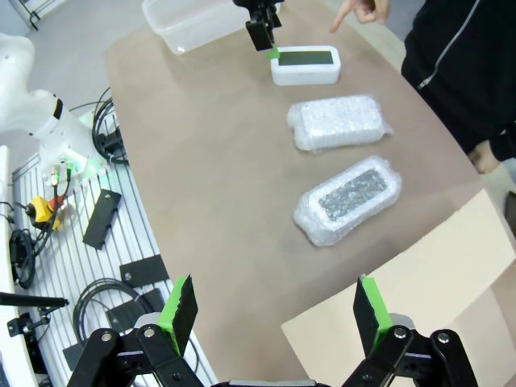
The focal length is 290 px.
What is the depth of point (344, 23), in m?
0.617
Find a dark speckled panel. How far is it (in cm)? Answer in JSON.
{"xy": [348, 199], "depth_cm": 42.2}
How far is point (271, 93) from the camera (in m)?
0.560
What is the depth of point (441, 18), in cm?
42.9
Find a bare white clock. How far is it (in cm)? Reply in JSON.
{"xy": [305, 64], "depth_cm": 52.1}
